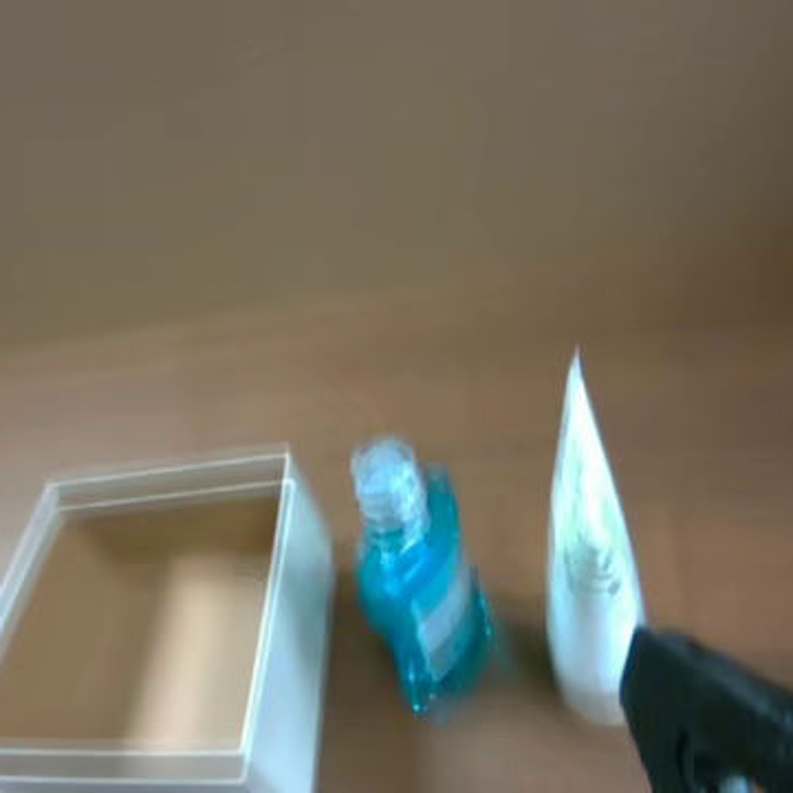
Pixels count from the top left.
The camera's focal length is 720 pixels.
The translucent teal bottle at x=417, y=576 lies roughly 0.269 metres from the fingertips.
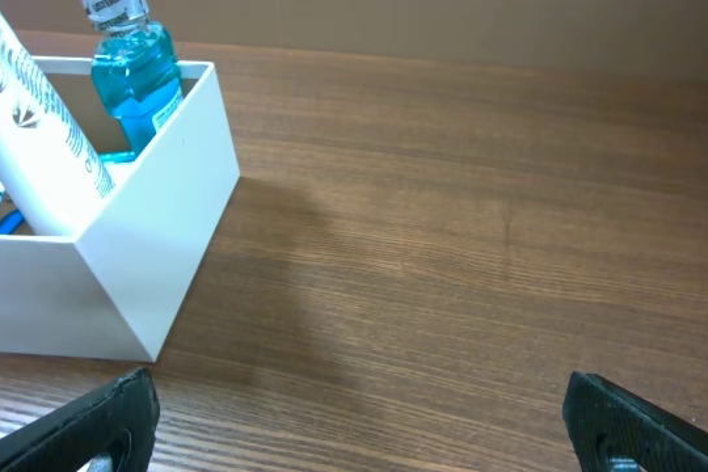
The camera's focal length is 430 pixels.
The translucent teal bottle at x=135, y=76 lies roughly 0.242 metres from the fingertips.
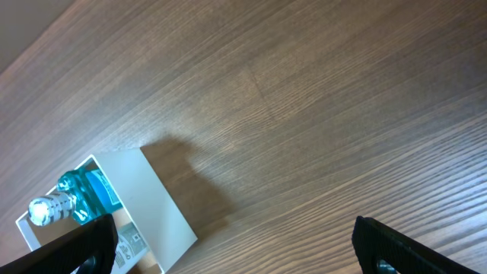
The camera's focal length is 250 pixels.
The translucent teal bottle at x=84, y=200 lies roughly 0.286 metres from the fingertips.
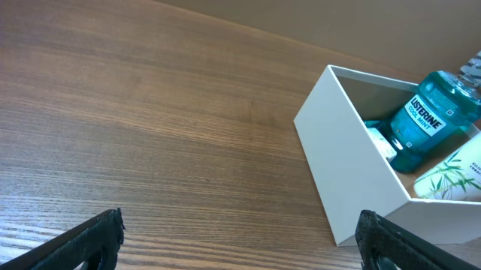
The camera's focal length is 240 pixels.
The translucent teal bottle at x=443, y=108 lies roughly 0.324 metres from the fingertips.
